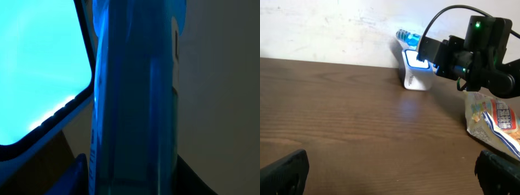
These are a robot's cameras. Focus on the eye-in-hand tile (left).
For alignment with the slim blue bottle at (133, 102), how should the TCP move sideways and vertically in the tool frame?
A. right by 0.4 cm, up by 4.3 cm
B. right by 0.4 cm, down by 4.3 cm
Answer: A.
